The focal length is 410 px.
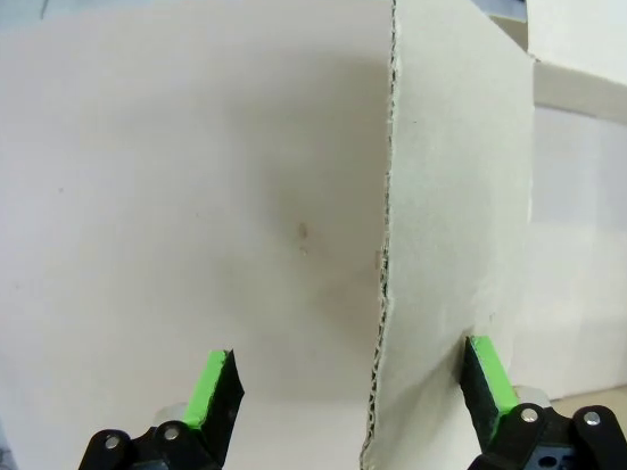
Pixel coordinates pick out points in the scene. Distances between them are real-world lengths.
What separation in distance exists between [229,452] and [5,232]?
0.269 metres

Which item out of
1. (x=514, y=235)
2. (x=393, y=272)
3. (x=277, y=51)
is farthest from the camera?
(x=277, y=51)

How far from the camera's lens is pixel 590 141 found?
0.278m

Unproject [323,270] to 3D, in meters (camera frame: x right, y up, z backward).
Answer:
(0.007, -0.025, -0.291)

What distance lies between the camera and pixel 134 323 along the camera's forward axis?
0.970 feet

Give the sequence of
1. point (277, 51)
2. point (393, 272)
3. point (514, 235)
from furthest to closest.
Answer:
point (277, 51)
point (514, 235)
point (393, 272)

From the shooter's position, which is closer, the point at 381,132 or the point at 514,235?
the point at 514,235

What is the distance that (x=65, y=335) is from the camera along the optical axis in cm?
29.7

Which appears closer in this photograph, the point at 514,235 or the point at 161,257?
the point at 514,235

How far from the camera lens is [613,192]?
0.933ft

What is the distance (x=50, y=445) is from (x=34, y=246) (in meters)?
0.205

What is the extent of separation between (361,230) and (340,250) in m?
0.020

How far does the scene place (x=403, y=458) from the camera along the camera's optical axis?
0.127 metres

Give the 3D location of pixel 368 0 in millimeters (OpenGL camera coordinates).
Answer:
(39, 169, -264)

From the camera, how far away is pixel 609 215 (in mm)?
287

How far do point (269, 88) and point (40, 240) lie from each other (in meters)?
0.219

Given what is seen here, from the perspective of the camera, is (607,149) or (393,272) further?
(607,149)

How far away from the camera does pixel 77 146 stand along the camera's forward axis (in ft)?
0.905

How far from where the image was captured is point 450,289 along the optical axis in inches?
5.08

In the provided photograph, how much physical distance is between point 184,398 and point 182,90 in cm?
23.7

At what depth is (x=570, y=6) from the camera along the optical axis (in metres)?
0.173

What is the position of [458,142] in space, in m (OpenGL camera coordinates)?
(0.046, 0.029, -0.123)

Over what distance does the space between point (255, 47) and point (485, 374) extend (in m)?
0.251
